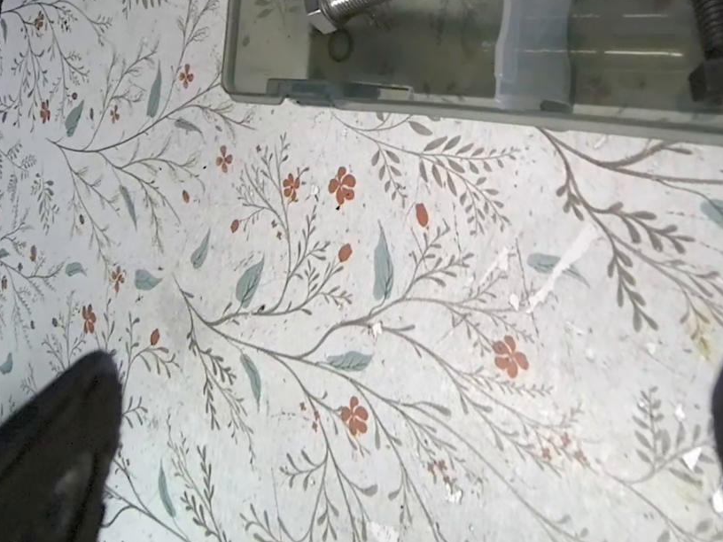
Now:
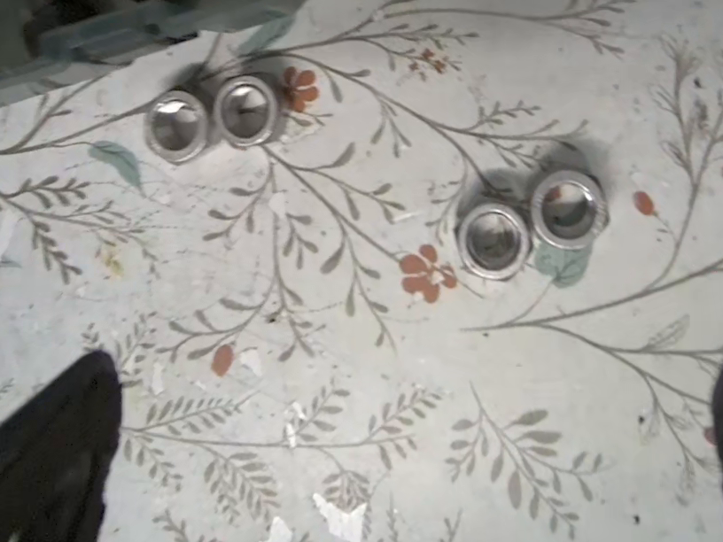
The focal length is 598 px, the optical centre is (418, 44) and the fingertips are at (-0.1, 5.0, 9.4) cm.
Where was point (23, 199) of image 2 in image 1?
[609, 220]
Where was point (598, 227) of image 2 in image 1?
out of view
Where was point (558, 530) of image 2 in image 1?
out of view
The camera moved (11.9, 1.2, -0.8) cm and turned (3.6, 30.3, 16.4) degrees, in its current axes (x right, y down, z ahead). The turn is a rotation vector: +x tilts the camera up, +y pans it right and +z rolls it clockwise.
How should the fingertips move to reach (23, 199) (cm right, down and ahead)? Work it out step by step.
In image 1: (609, 220)
Lens distortion: small
Without the rotation = (609, 220) rotated by (-3.6, -30.3, -16.4) degrees = (336, 238)
Disparity in x = 336 - 23 = 313 px
Pixels from centre = 336 - 418 = -82 px
Depth = (focal length · move right - pixels from centre · move ahead) / disparity = (598 · 11.9 - (-82) · (-0.8)) / 313 = (7116.2 - 65.6) / 313 = 7050.6 / 313 = 22.5 cm
Right of the camera ≈ -14.8 cm
Down from the camera ≈ 5.5 cm
Offset = (right, down, depth) - fingertips = (-14.8, 5.5, 22.5) - (-0.1, 5.0, 9.4) = (-14.7, 0.5, 13.1) cm
Between the fingers? no
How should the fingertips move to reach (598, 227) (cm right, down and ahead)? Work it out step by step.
In image 1: out of view, so can't triangulate
Depth ≈ 18.8 cm
Right of the camera ≈ 5.7 cm
Down from the camera ≈ 5.4 cm
Offset = (right, down, depth) - fingertips = (5.7, 5.4, 18.8) - (-0.1, 5.0, 9.4) = (5.8, 0.4, 9.4) cm
Between the fingers? no
